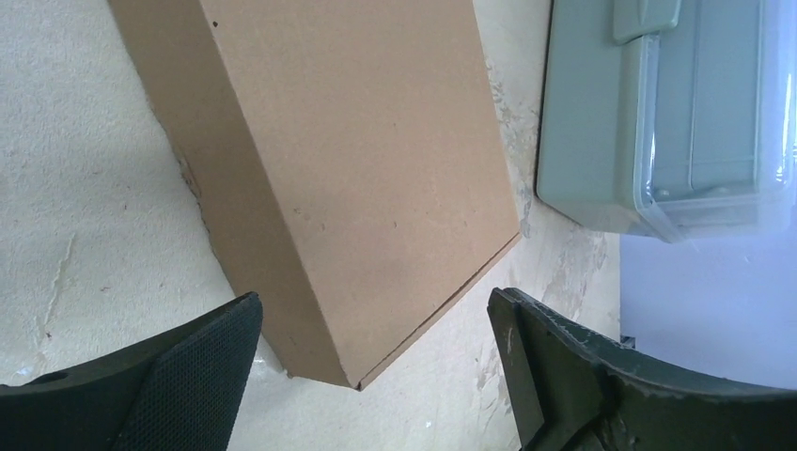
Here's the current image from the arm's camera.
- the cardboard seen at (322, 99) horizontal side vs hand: left
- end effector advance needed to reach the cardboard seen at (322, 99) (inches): 3.2
